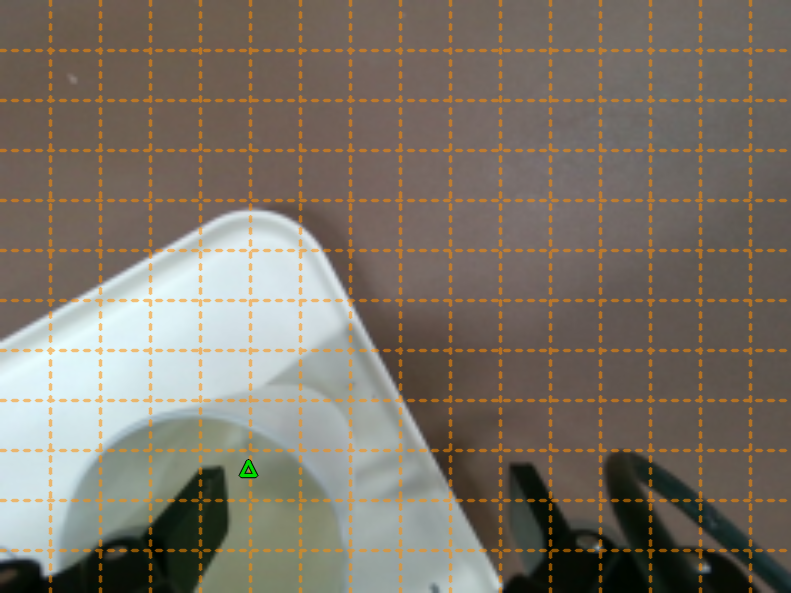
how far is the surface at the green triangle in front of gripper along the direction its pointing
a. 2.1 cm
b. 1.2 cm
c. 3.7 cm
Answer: c.
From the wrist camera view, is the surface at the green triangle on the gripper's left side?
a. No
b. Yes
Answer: b.
